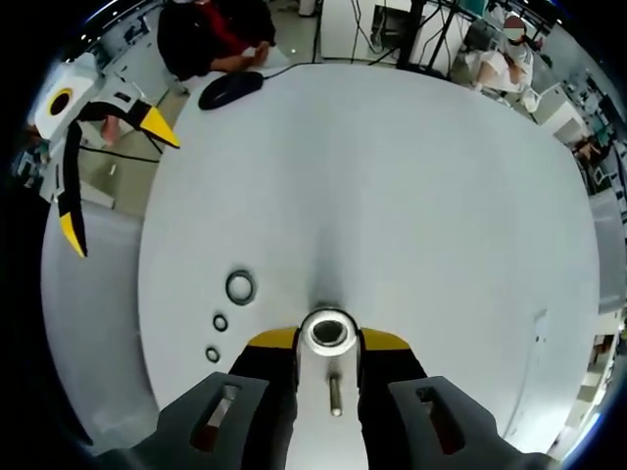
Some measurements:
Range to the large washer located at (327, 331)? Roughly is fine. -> roughly 0.13 metres
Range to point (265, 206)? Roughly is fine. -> roughly 0.21 metres
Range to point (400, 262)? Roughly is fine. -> roughly 0.20 metres
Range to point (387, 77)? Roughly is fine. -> roughly 0.26 metres
